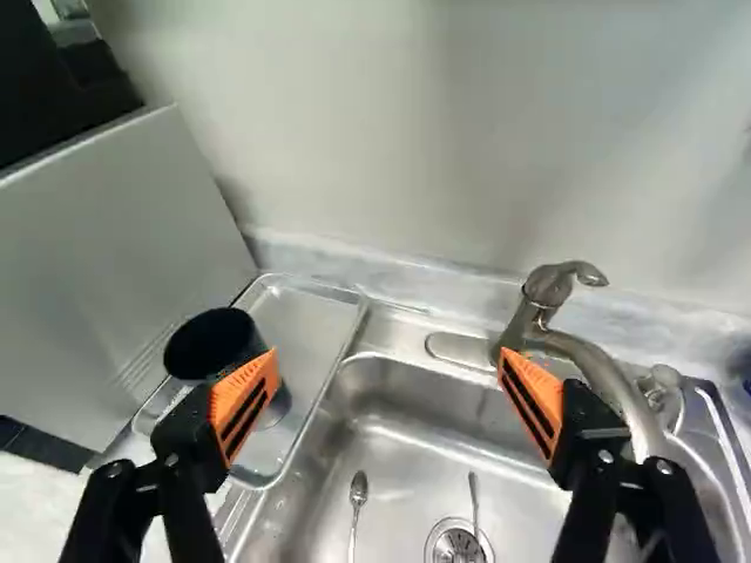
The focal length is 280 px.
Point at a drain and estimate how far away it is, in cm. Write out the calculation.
Pixel: (452, 542)
Opposite edges: (427, 540), (487, 540)
Span in pixels = 487 - 427 = 60 px
True span ~ 10.1 cm
Depth = focal length * true span / span in pixels = 280 * 10.1 / 60 = 47.1 cm
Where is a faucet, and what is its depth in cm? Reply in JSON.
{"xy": [548, 286], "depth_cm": 31.2}
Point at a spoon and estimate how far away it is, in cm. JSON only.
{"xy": [358, 489], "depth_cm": 50.7}
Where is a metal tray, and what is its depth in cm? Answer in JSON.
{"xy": [306, 317], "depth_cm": 51.9}
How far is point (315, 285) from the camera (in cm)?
54.8
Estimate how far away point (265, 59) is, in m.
0.342
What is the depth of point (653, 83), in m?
0.256
